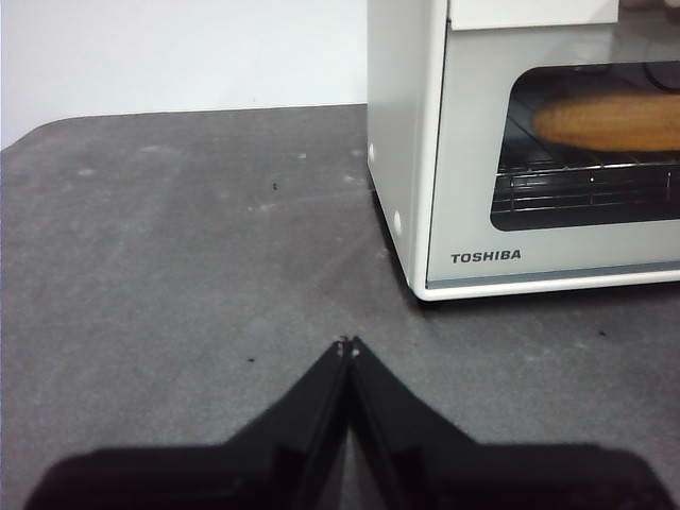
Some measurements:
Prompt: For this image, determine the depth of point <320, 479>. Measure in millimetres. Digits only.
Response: 84

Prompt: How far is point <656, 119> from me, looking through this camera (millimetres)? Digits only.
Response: 238

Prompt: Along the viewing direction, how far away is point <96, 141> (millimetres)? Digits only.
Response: 606

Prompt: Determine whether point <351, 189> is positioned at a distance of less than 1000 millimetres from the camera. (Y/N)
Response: Y

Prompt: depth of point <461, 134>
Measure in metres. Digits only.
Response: 0.233

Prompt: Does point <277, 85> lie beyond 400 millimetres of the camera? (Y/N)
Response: Y

